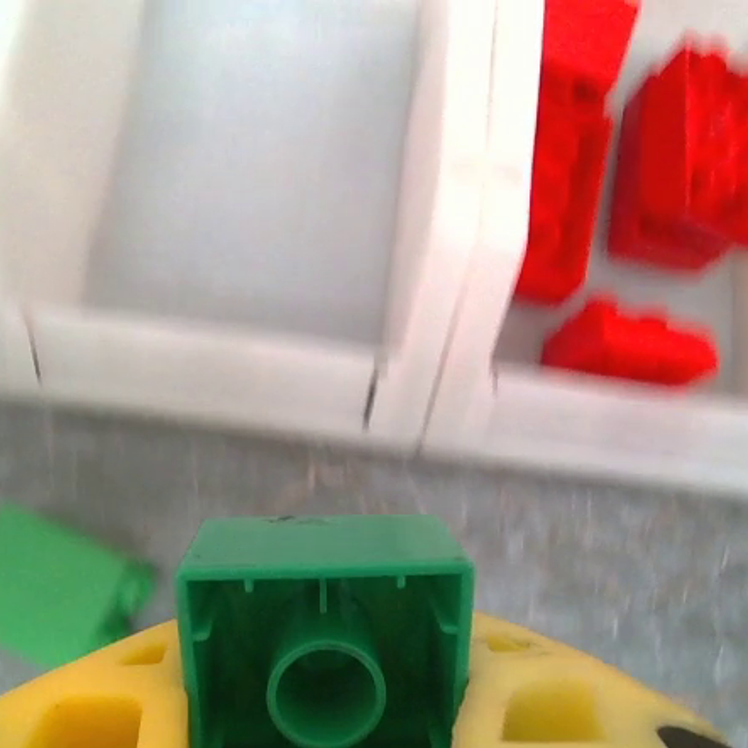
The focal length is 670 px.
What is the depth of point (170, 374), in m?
0.175
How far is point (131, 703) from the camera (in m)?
0.070
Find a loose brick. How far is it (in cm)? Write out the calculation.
Location: (46, 584)
Opposite edges: (22, 655), (80, 531)
Apparent span = √((80 − 22)² + (655 − 531)²) = 137 px
Actual span ≈ 3.3 cm
Distance = focal length × actual span / apparent span = 670 × 3.3 / 137 = 16.1 cm
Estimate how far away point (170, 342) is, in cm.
17.1
